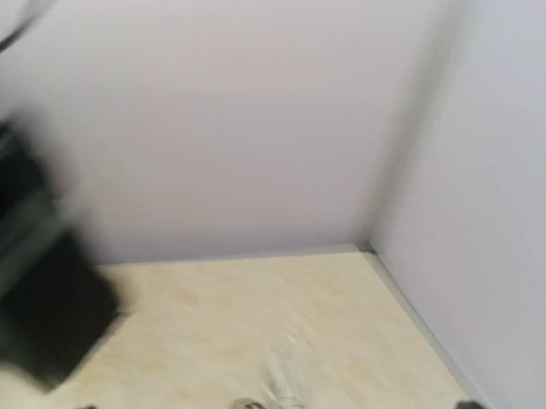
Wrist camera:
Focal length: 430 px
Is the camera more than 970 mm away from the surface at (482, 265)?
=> no
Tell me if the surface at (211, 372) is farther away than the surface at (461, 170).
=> no
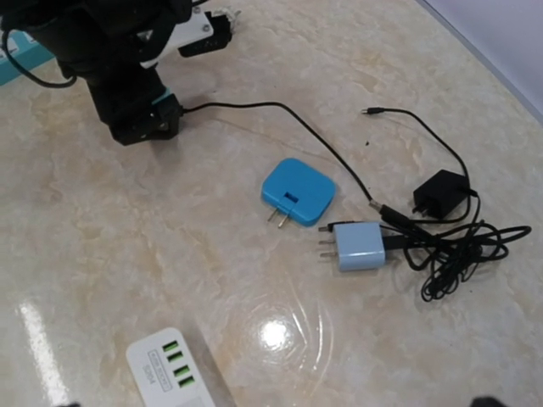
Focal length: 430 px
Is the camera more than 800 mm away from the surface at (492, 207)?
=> no
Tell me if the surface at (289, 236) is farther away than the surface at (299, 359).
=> yes
